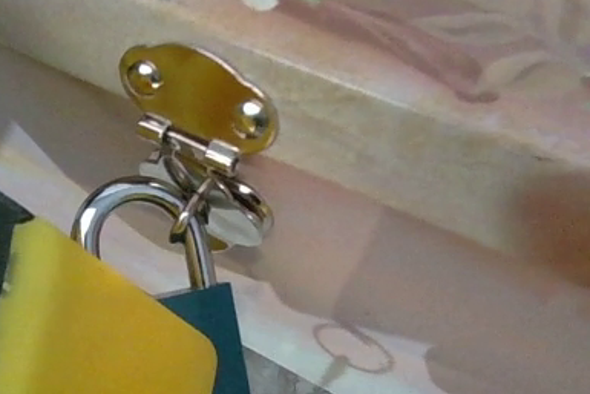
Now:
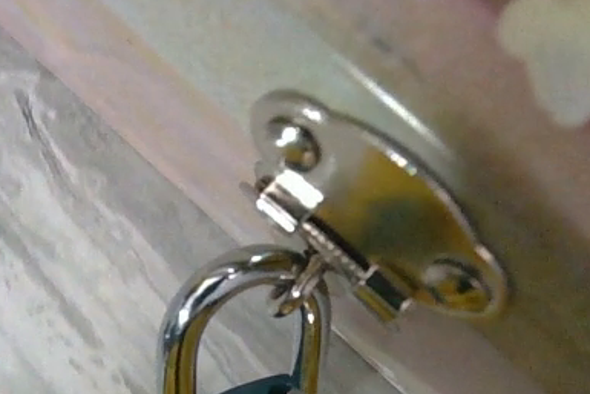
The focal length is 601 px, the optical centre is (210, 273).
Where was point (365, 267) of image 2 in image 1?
moved
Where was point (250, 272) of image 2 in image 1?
moved
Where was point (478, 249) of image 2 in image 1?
moved
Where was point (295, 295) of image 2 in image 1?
moved
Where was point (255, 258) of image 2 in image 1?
moved
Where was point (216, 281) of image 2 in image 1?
moved
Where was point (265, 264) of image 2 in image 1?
moved
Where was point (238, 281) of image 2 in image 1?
moved
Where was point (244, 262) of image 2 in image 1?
moved
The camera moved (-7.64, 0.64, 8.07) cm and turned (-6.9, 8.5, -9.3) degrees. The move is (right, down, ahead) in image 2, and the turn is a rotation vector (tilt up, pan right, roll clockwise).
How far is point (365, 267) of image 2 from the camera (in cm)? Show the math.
In image 1: it moved, so can't triangulate
Depth by eye ≈ 6.4 cm
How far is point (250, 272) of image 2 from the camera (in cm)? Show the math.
In image 1: it moved, so can't triangulate
Depth by eye ≈ 6.7 cm
